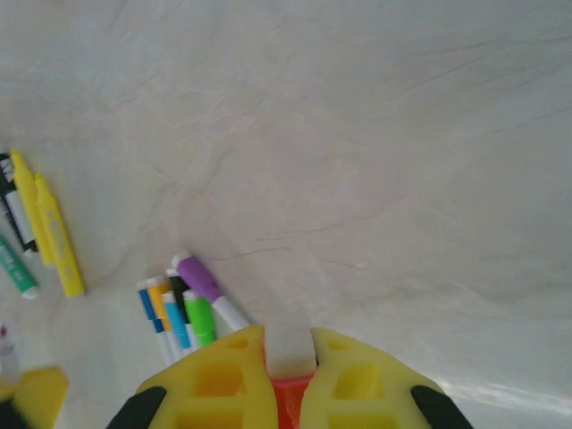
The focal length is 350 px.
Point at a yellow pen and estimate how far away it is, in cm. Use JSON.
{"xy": [70, 277], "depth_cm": 32.0}
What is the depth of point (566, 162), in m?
0.126
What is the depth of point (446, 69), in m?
0.141
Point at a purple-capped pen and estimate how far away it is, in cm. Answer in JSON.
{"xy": [191, 270], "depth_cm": 22.9}
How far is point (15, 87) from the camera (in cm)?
33.3
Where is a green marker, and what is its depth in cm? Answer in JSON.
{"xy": [14, 267], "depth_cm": 38.8}
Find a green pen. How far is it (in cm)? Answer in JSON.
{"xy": [199, 312], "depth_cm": 23.3}
